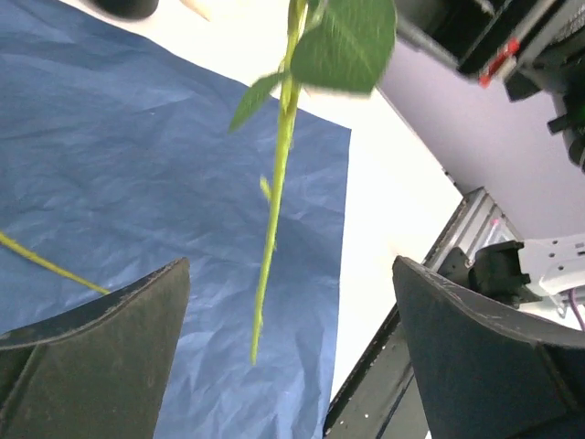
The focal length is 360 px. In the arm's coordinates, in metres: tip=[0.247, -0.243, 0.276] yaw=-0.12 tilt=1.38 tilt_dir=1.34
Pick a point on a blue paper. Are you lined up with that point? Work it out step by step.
Blue paper: at (126, 178)
Going straight down, the gripper lands at: (171, 344)
Offset right in the image ≈ -0.073 m
Offset up in the image ≈ 0.172 m
Image right, in the arm's axes = (cos(yaw), sin(yaw)) = (cos(-0.12), sin(-0.12)) = (0.993, -0.120)
Image up, in the arm's axes = (-sin(yaw), cos(yaw)) = (0.120, 0.993)
Move = offset right * image right + offset up * image up = -0.073 * (0.993, -0.120) + 0.172 * (0.120, 0.993) = (-0.052, 0.180) m
Target = tip + move = (0.247, -0.243) + (-0.052, 0.180) = (0.195, -0.063) m
Distance to move = sqrt((-0.052)^2 + 0.180^2) = 0.187 m
Lined up (within 0.02 m)? 0.187 >= 0.02, so no
